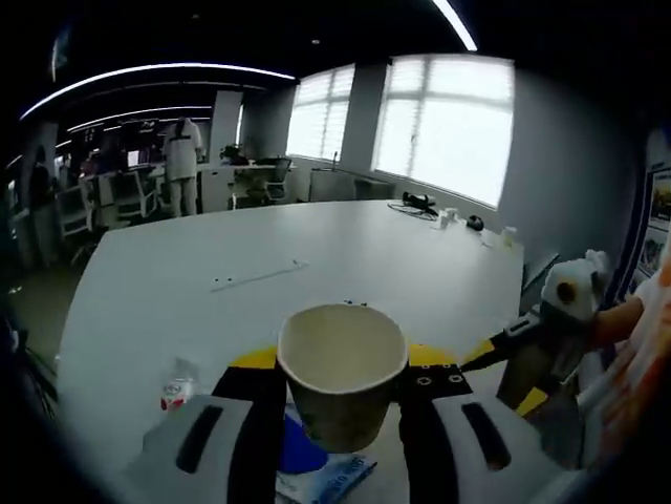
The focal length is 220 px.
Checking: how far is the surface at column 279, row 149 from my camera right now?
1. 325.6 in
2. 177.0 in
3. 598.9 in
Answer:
2.
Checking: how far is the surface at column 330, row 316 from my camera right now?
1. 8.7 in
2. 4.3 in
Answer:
2.
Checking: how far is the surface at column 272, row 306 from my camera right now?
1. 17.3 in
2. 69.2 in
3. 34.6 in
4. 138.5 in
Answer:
1.
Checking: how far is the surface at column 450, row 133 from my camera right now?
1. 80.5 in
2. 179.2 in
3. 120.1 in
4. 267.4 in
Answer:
1.
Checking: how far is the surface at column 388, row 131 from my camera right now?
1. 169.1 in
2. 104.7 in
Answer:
2.
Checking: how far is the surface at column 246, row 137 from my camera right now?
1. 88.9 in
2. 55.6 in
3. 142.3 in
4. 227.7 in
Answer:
4.
